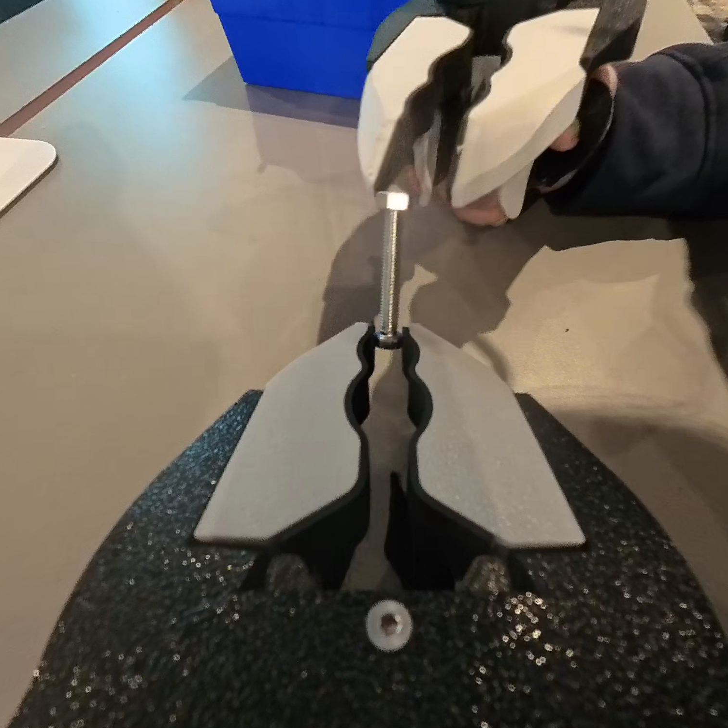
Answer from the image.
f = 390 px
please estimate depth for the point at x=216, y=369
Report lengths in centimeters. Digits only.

19.5

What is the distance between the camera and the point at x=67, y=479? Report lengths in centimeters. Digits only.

17.1

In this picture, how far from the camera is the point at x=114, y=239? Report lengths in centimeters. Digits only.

25.0

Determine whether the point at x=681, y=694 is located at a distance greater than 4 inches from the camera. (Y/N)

N

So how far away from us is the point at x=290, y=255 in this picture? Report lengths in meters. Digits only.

0.234

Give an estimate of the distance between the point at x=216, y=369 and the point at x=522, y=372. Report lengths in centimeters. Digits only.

14.8

